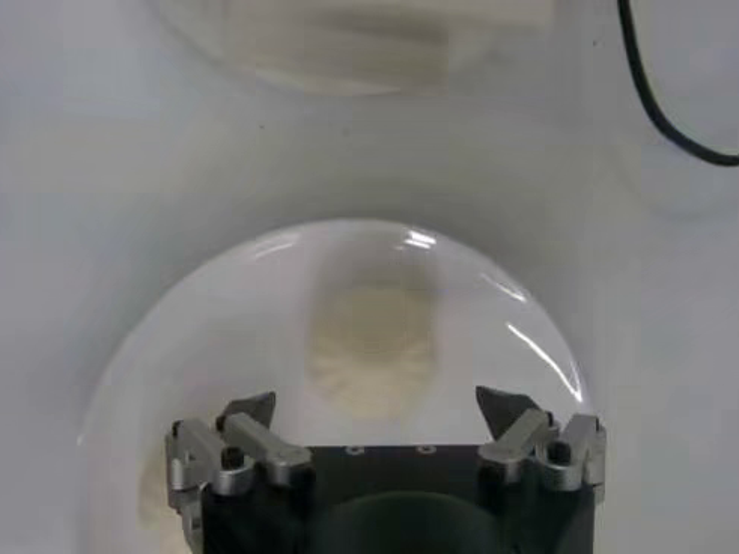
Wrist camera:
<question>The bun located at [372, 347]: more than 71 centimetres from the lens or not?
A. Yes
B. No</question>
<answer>B. No</answer>
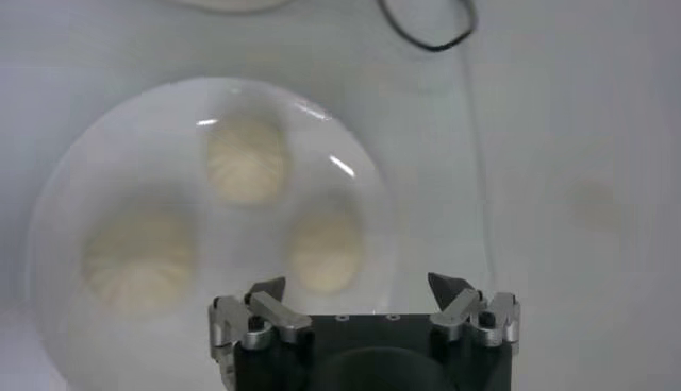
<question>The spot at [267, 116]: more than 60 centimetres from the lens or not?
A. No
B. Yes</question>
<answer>A. No</answer>
